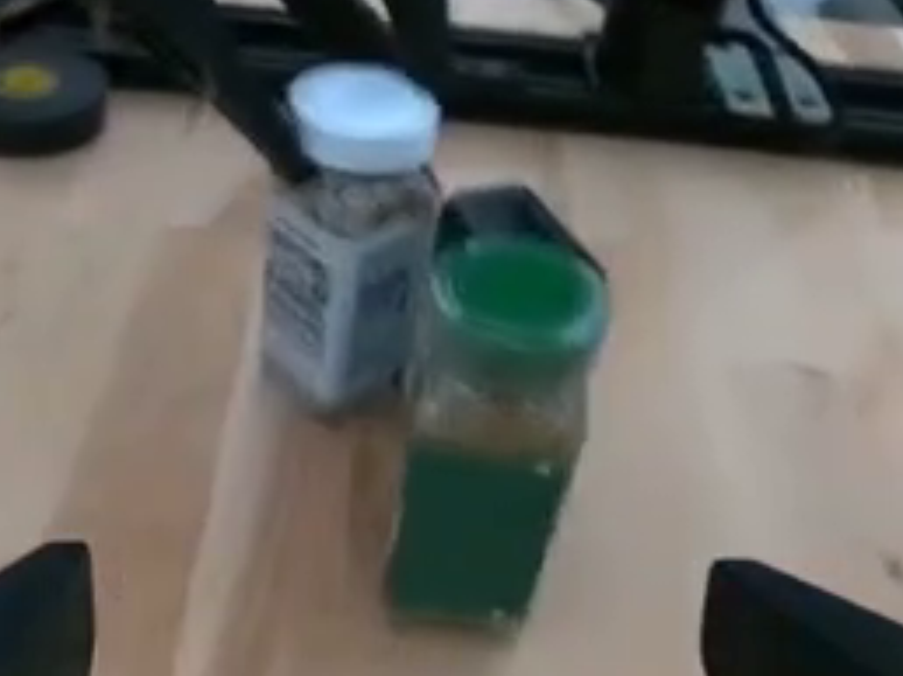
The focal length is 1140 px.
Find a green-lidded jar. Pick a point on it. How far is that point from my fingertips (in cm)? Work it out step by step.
Where the fingertips would meet: at (406, 599), depth ≈ 10.9 cm
Green-lidded jar: at (498, 436), depth ≈ 27.2 cm
Ahead = object depth - fingertip depth = 27.2 - 10.9 = 16.3 cm
Right of the fingertips ≈ 3.8 cm
Down from the fingertips ≈ -1.1 cm
Total distance = √(ahead² + right² + down²) = √(16.3² + 3.8² + (-1.1)²) = 16.8 cm
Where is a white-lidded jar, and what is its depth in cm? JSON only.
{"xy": [344, 225], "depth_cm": 34.4}
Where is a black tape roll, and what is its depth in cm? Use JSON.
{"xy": [26, 103], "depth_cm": 51.4}
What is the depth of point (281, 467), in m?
0.374
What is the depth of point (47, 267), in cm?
45.2
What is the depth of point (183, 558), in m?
0.342
